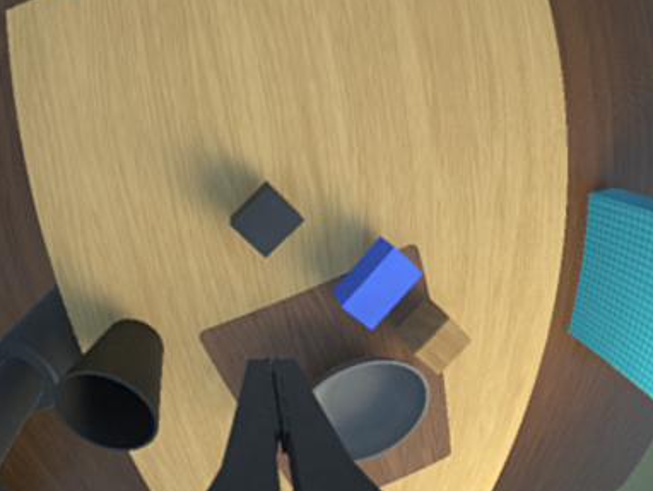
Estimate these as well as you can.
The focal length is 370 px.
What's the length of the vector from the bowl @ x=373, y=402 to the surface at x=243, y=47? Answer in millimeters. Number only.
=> 360
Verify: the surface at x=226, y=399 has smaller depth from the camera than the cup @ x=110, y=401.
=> no
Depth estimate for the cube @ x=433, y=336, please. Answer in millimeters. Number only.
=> 308
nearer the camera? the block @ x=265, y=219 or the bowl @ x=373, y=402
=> block
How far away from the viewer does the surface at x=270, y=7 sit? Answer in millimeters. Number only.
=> 239
